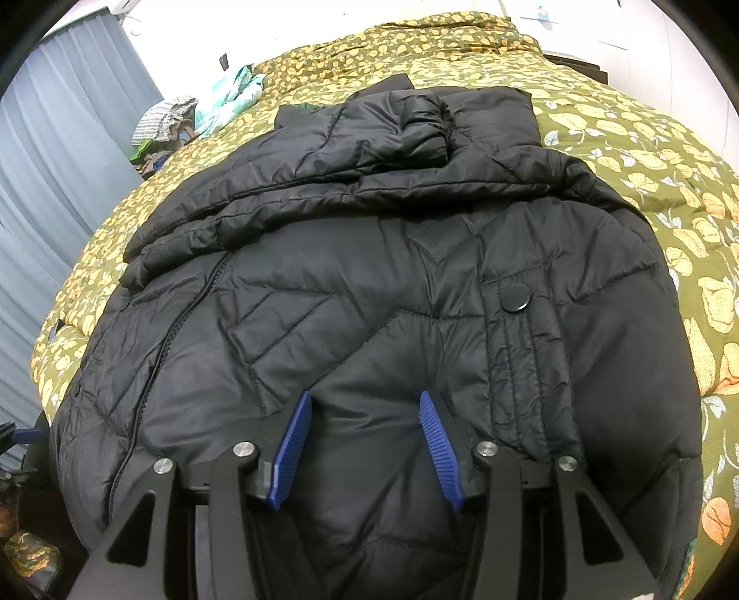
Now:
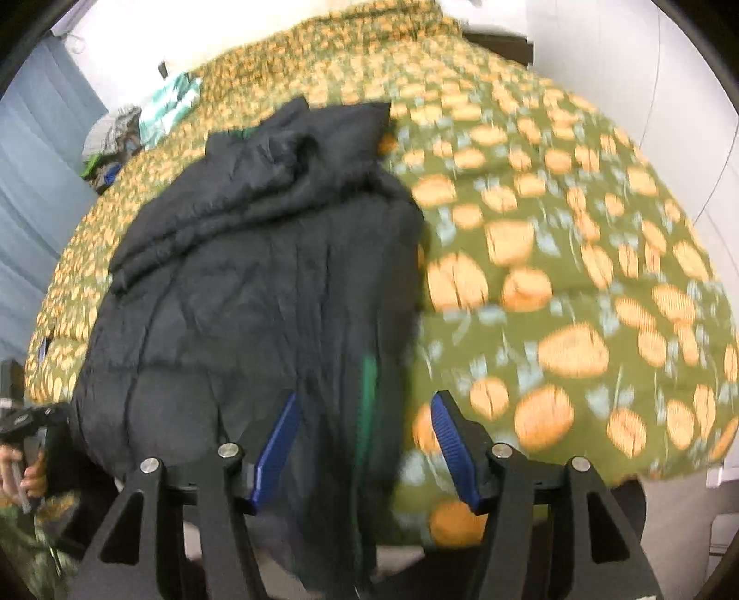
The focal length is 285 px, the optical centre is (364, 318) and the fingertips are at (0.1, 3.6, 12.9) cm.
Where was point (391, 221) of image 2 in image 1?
[641, 239]
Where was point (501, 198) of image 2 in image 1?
[692, 240]
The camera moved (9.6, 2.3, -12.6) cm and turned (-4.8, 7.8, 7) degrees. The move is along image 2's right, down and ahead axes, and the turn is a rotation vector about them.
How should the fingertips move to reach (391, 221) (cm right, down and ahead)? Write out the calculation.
Same point in image 1: (641, 239)
Lens distortion: too large to triangulate
Depth ≈ 22.3 cm
Right of the camera ≈ 2.2 cm
Down from the camera ≈ -8.0 cm
Offset = (right, down, depth) - fingertips = (2.2, -8.0, 22.3) - (0.1, 3.6, 12.9) = (2.1, -11.6, 9.4) cm
Between the fingers? no
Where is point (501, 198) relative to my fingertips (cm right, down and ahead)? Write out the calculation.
Same point in image 1: (692, 240)
Lens distortion: too large to triangulate
Depth ≈ 25.0 cm
Right of the camera ≈ 14.1 cm
Down from the camera ≈ -12.4 cm
Offset = (right, down, depth) - fingertips = (14.1, -12.4, 25.0) - (0.1, 3.6, 12.9) = (14.0, -16.0, 12.1) cm
Between the fingers? no
